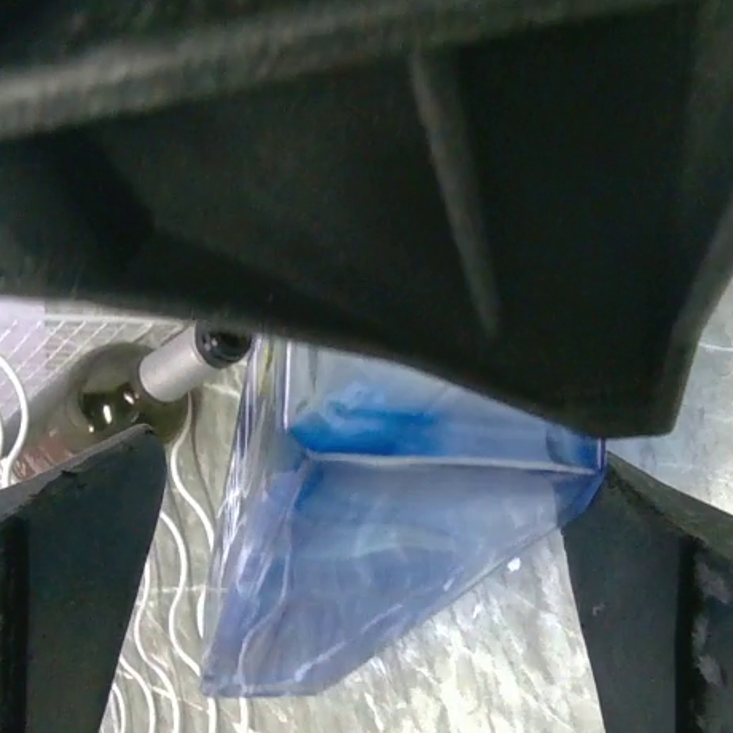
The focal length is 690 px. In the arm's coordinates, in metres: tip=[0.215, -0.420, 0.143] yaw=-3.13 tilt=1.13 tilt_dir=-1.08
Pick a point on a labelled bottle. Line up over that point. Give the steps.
Labelled bottle: at (131, 383)
Going straight down, the gripper lands at: (627, 426)
Gap right in the picture ≈ -0.264 m
Gap up in the picture ≈ 0.014 m
Picture right, in the arm's axes = (cos(yaw), sin(yaw)) = (cos(-3.13), sin(-3.13)) = (-1.000, -0.012)
Picture up, in the arm's axes = (-sin(yaw), cos(yaw)) = (0.012, -1.000)
Move = gap right × picture right + gap up × picture up = -0.264 × (-1.000, -0.012) + 0.014 × (0.012, -1.000) = (0.264, -0.011) m
Goal = tip + move = (0.215, -0.420) + (0.264, -0.011) = (0.479, -0.431) m
Distance to move = √(0.264² + (-0.011)²) = 0.264 m
Lined up to begin with (within 0.02 m)? 0.264 ≥ 0.02, so no
